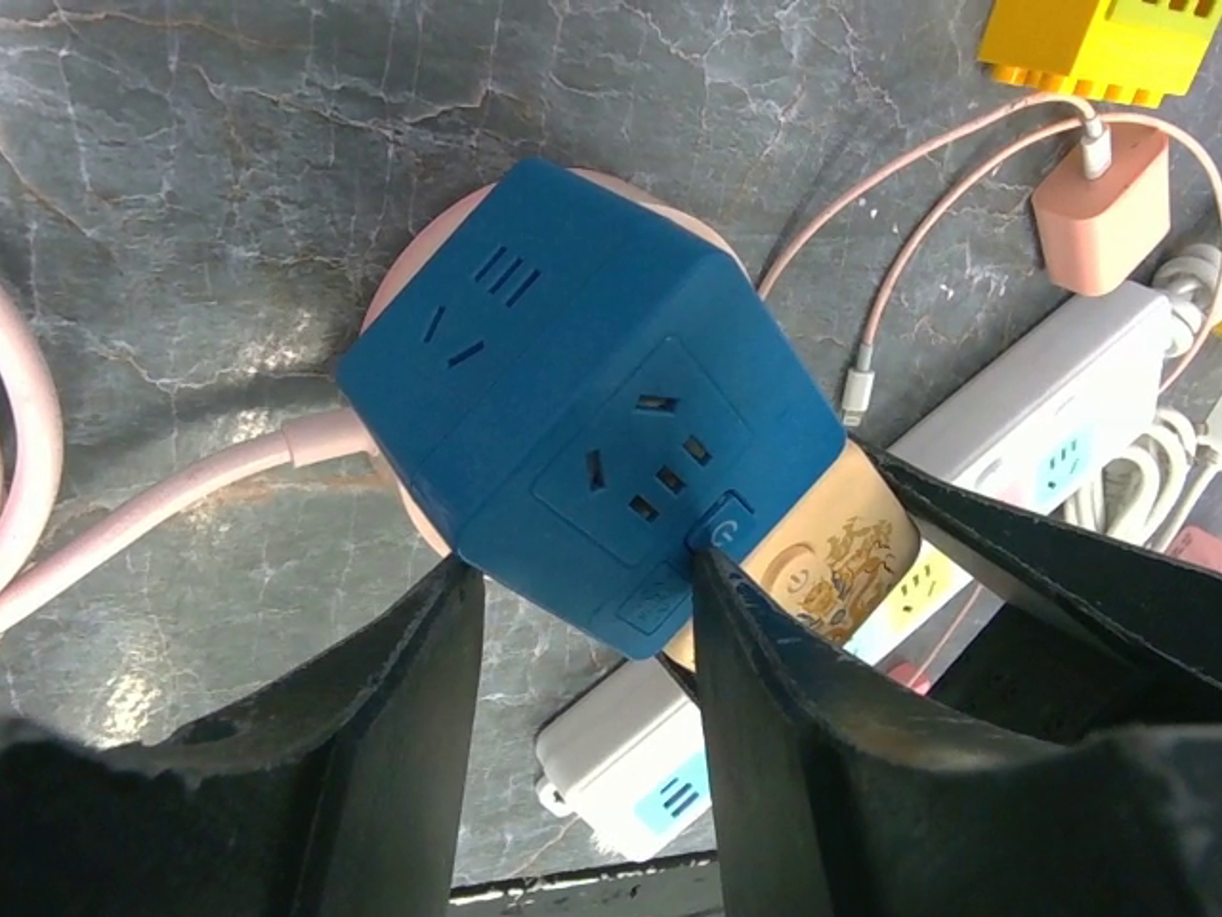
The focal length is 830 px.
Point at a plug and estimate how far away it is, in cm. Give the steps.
Pixel: (1100, 214)
Endpoints: (1098, 135), (1104, 293)
Span in the image = √((1104 − 1098)² + (293 − 135)²) = 158 px
Real span ≈ 5.7 cm
Depth = focal length × real span ÷ span in the image = 830 × 5.7 ÷ 158 = 29.9 cm
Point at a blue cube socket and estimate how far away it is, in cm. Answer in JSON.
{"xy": [583, 392], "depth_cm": 12.1}
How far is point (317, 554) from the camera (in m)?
0.212
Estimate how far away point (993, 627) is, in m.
0.216
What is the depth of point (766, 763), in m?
0.081
